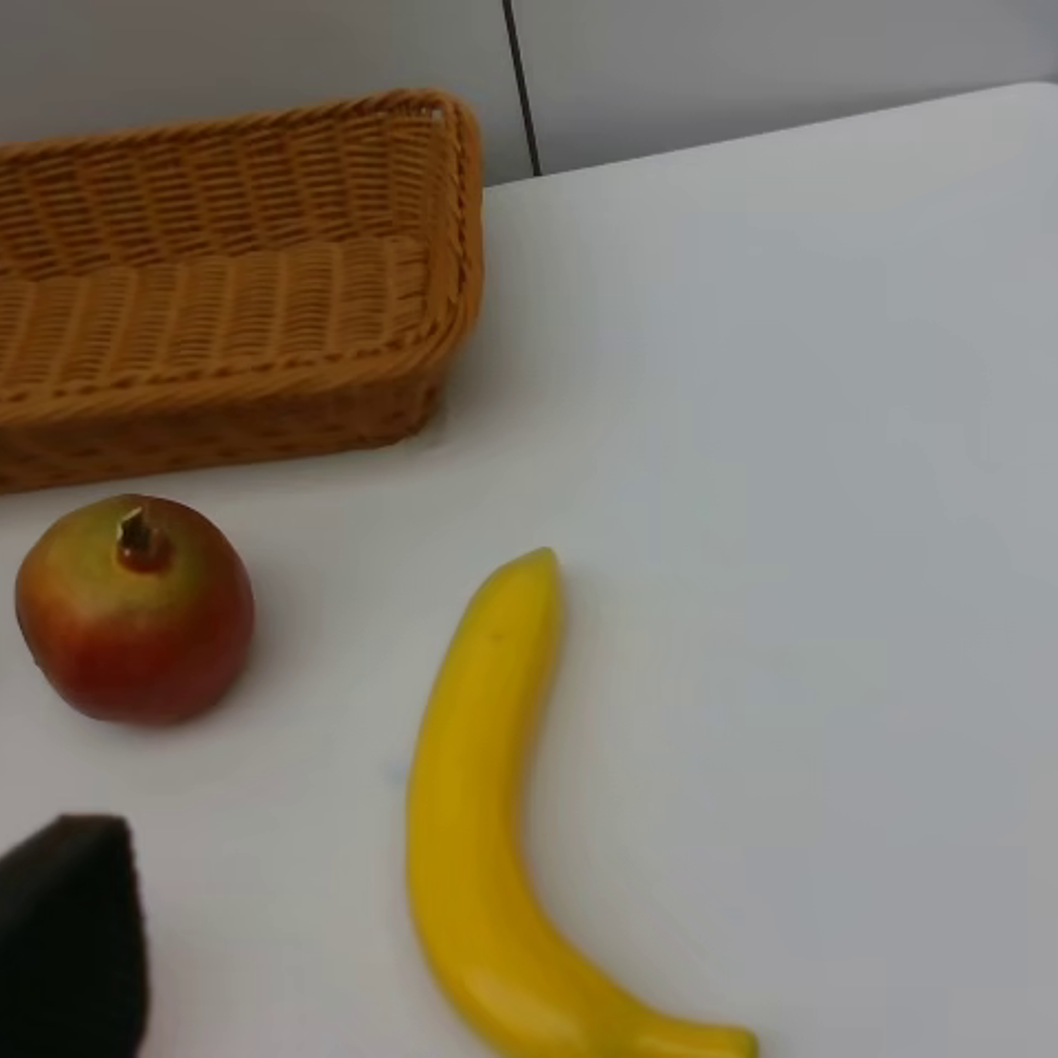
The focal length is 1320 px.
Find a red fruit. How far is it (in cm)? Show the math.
Position in the image: (135, 611)
Opposite edges: (134, 497), (134, 721)
Apparent span = 721 − 497 = 224 px
True span ≈ 7.2 cm
Depth = focal length × true span / apparent span = 1320 × 7.2 / 224 = 42.4 cm
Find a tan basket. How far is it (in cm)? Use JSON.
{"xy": [243, 287], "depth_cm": 62.1}
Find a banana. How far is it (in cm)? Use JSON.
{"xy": [532, 997], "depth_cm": 35.3}
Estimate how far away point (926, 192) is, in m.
0.612
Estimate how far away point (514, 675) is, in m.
0.431
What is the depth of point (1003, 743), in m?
0.415
